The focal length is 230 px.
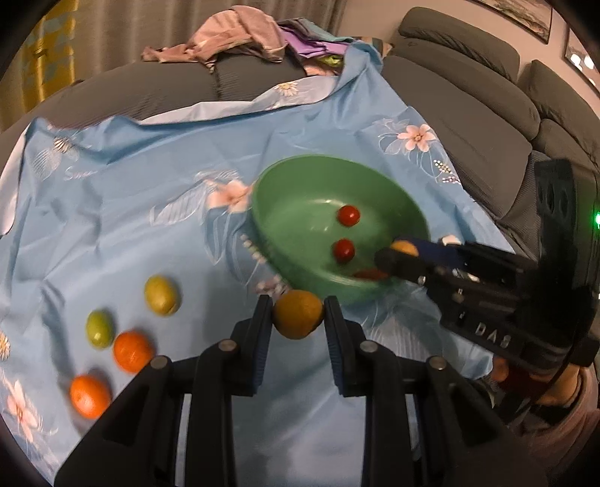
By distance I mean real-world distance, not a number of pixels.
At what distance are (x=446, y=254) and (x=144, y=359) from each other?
0.266m

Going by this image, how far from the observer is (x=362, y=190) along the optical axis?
32.7 cm

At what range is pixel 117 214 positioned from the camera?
0.845ft

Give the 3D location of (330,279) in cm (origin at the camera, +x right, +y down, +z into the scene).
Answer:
(2.3, 2.7, 17.7)

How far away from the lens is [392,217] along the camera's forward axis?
0.308 m

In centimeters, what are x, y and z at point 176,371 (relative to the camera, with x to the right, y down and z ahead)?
(-4.3, 4.4, 6.2)

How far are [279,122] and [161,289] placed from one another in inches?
18.77

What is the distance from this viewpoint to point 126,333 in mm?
154

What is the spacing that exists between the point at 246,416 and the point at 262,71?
2.299 feet

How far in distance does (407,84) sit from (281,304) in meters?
0.848

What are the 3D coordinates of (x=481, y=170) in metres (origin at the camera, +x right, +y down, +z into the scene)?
(0.564, -0.233, 0.524)

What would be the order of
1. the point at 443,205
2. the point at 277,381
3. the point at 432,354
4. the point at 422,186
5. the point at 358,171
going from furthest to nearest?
the point at 422,186 → the point at 443,205 → the point at 358,171 → the point at 432,354 → the point at 277,381

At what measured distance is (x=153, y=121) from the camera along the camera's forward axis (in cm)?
37.0

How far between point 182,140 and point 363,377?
0.536m

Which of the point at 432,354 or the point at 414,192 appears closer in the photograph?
the point at 432,354

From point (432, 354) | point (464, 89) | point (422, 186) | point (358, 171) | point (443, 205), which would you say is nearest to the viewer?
point (432, 354)

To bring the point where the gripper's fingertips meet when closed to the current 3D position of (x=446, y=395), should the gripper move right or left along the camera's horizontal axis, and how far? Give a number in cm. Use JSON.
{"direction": "right", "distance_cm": 4.3}

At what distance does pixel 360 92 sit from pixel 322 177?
19.21 inches

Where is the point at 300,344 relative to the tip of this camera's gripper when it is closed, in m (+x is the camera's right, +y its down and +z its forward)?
(0.000, 0.054, 0.061)

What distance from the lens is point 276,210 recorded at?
0.977 ft

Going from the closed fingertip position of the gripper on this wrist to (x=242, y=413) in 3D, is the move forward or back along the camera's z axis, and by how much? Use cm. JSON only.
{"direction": "forward", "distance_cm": 2.3}

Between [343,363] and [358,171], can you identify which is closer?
[343,363]

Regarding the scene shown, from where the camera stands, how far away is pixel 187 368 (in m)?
0.065

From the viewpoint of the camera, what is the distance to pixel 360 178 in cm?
31.8

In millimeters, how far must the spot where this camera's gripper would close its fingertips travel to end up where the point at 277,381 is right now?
96

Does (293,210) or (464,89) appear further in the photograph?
(464,89)

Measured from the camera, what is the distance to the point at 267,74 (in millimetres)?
494
